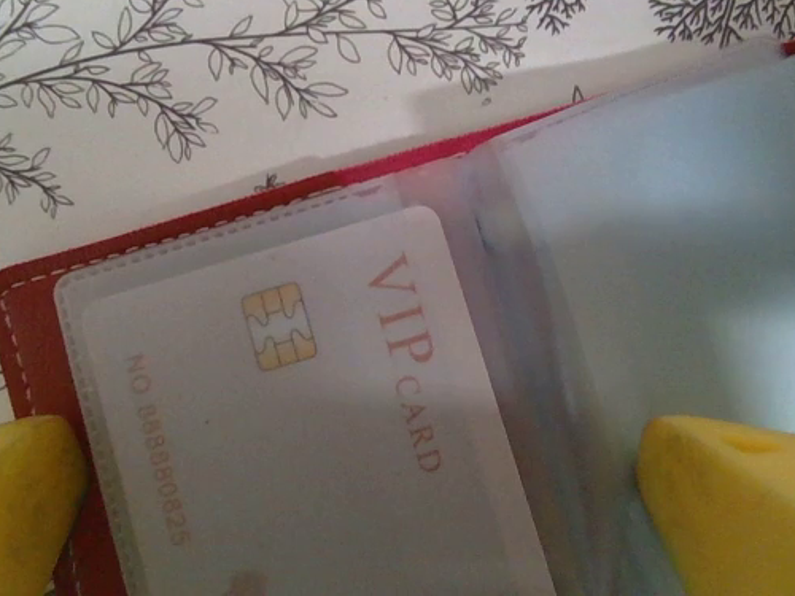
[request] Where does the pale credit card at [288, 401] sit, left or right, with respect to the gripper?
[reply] Left.
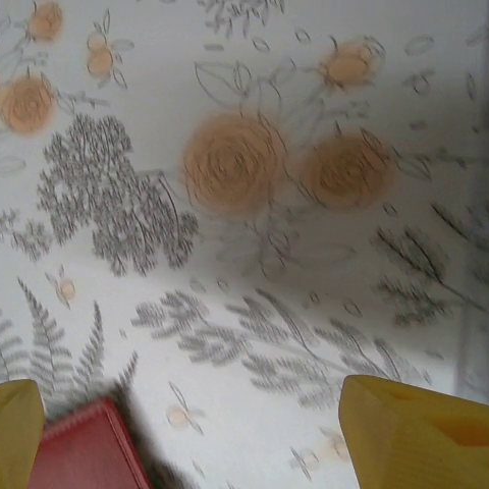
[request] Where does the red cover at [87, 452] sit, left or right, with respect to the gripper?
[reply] Left.
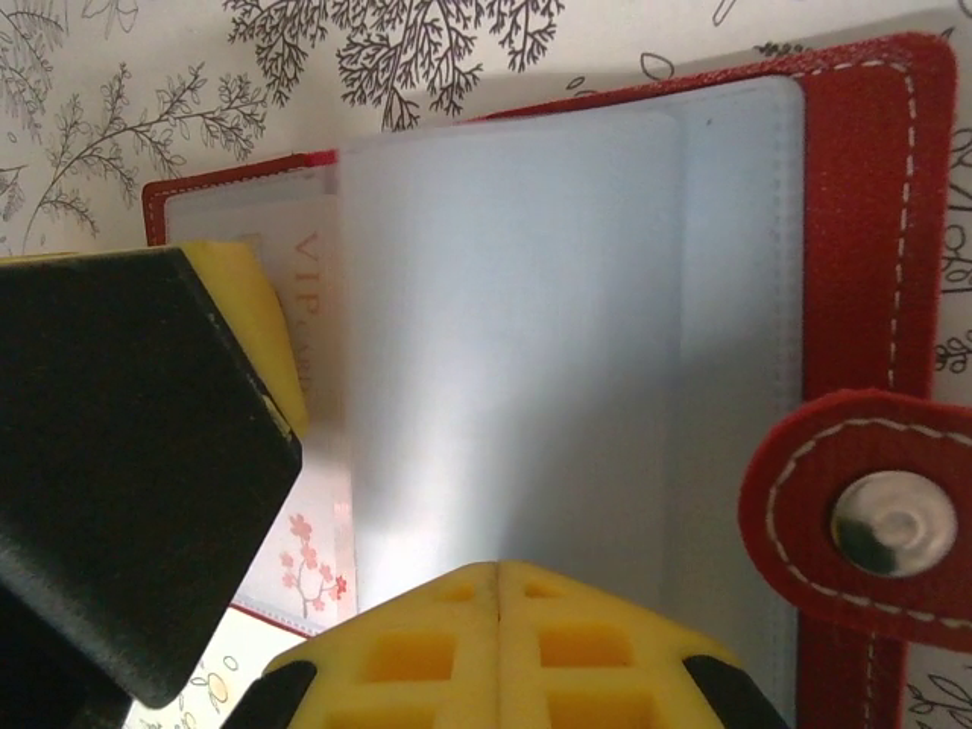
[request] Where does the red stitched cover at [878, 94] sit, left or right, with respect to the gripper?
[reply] Right.
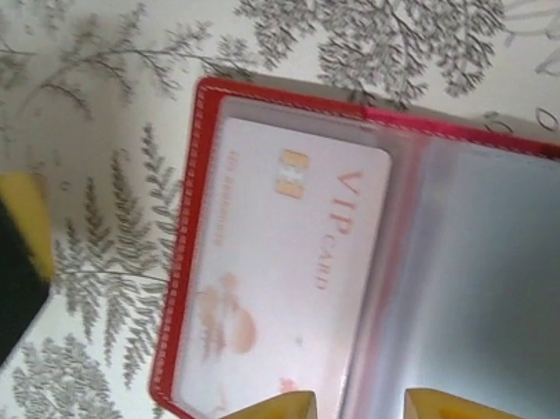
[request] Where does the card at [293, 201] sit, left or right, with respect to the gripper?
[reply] Left.
